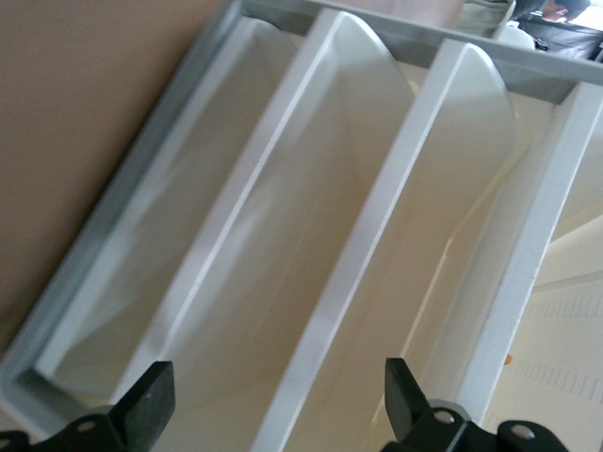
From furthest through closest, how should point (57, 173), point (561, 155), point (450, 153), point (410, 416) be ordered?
point (450, 153)
point (57, 173)
point (561, 155)
point (410, 416)

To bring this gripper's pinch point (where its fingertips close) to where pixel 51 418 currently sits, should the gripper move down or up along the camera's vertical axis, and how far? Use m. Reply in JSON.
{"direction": "down", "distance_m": 0.036}

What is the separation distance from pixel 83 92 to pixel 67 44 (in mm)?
23

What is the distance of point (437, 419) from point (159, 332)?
4.73 inches

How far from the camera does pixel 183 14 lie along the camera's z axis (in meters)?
0.21

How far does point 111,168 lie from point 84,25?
75 millimetres

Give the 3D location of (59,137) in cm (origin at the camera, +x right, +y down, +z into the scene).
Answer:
(-12.2, -4.6, 18.0)

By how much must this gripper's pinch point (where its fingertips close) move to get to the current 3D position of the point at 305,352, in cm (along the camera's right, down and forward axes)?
(1.1, -1.1, -1.1)

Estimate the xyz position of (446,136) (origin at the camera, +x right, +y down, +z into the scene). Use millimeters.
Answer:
(96, -64, 246)

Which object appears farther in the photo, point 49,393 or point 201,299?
point 49,393

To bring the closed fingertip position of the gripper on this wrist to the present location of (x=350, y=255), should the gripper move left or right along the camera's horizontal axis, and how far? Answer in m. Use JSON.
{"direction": "right", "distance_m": 0.031}

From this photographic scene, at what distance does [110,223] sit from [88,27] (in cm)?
10.2

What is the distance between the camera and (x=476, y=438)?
3.98 inches

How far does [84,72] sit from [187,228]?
98 mm

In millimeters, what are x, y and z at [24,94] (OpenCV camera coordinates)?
(-122, -59, 158)

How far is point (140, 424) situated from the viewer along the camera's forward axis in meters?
0.12

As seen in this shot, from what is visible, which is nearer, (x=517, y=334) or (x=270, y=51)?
(x=270, y=51)

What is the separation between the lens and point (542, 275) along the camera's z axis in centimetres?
30.3

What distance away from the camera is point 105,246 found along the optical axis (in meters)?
0.21

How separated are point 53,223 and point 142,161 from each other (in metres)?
0.06

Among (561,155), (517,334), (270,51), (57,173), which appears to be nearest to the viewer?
(561,155)

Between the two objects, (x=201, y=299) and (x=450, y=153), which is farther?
(x=450, y=153)

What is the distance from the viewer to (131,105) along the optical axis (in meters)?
0.21

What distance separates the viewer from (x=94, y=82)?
0.18m

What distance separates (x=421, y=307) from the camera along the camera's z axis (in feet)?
1.48

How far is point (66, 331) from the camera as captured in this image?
205 mm

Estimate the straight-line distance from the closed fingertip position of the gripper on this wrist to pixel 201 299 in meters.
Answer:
0.05
